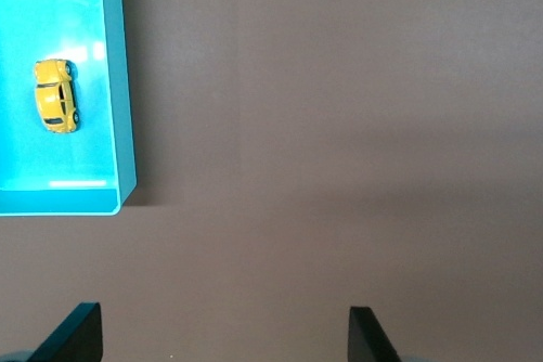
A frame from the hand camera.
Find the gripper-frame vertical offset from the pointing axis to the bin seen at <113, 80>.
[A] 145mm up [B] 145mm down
[A]
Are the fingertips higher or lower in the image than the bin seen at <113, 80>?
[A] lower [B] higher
[A]
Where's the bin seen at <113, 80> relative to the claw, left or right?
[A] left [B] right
[A]
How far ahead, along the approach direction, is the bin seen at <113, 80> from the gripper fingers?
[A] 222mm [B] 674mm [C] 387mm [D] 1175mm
[C]
